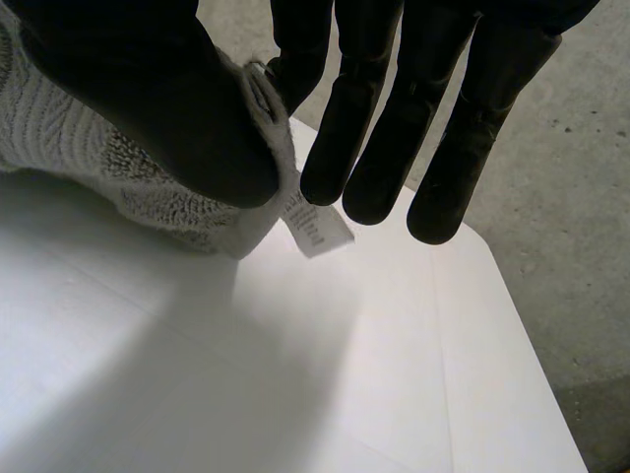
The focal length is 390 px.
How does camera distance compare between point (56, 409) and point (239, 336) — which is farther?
point (239, 336)

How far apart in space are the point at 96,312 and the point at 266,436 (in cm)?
9.4

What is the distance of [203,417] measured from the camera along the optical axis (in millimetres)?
162

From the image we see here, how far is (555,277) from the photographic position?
68.8 cm

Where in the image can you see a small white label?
(317, 225)

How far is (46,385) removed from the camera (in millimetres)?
141

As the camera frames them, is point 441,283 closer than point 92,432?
No

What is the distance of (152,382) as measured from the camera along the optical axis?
162 millimetres

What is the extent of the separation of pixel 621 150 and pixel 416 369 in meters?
0.56

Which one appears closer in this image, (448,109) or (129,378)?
(129,378)

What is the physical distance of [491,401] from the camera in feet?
0.94

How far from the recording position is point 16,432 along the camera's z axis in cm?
12.6

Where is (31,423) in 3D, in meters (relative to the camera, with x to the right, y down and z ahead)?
(-0.095, 0.064, 0.130)

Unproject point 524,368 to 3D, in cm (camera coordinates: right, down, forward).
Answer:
(19.9, 12.6, 35.9)

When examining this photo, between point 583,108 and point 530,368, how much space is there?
0.43 meters

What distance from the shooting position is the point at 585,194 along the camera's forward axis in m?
0.62

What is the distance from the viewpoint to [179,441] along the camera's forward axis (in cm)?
14.9

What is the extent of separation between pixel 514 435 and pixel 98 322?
0.28 metres
